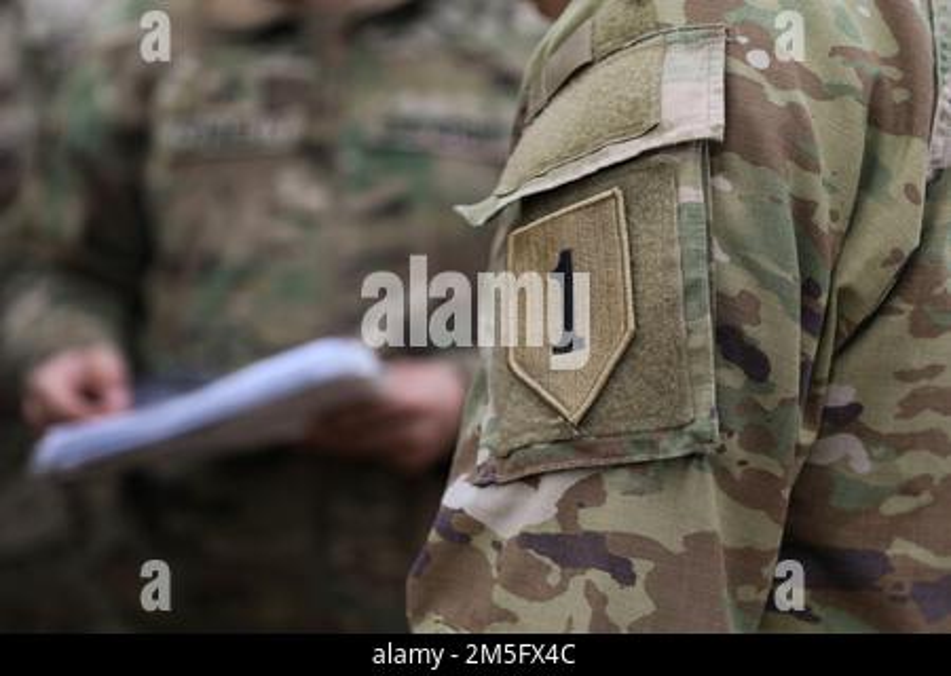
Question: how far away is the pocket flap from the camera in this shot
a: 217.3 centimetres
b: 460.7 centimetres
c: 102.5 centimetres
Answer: c

